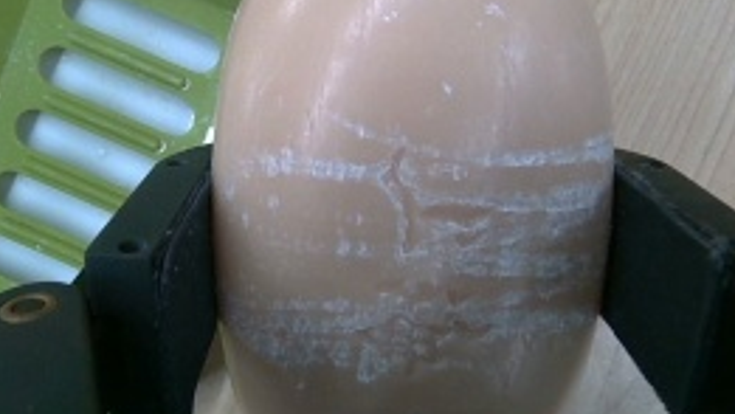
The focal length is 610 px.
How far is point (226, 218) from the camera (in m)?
0.079
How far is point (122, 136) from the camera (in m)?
0.159
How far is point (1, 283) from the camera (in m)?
0.162
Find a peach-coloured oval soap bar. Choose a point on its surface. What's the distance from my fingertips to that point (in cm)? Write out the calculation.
Where the fingertips would meet: pixel (398, 191), depth ≈ 11.2 cm
Peach-coloured oval soap bar: pixel (412, 167), depth ≈ 6.9 cm
Forward = object depth - fingertip depth = 6.9 - 11.2 = -4.3 cm
Right of the fingertips ≈ -0.2 cm
Down from the fingertips ≈ -0.3 cm
Total distance = √(forward² + right² + down²) = √((-4.3)² + (-0.2)² + (-0.3)²) = 4.3 cm
